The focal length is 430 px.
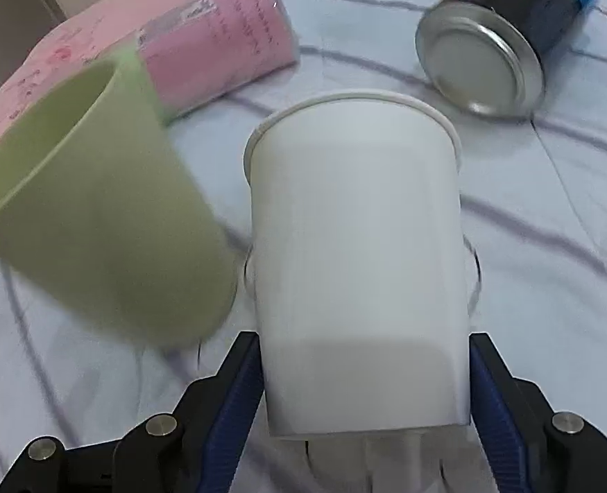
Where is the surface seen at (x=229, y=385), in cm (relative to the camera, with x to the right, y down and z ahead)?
(-1.7, 3.1, 9.2)

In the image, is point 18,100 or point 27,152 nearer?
point 27,152

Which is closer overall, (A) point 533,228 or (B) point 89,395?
(A) point 533,228

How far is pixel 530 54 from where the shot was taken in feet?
0.46

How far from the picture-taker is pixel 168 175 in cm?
13.6

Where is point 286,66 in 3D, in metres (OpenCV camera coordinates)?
(-0.013, -0.116, 0.261)

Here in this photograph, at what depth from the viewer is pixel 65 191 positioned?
10.1 centimetres

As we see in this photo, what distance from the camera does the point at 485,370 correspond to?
0.09 meters

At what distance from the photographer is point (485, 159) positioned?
171mm

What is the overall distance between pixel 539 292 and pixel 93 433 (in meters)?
0.20

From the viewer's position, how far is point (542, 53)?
5.62 inches

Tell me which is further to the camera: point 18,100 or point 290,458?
point 18,100

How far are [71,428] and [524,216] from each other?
223 mm

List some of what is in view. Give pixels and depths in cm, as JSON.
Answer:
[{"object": "white cup", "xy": [359, 260], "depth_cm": 9.7}, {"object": "blue can", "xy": [515, 31], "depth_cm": 13.7}]

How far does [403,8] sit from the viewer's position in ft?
0.85

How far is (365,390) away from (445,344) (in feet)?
0.07

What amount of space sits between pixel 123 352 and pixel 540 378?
0.17m

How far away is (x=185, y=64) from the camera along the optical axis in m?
0.23
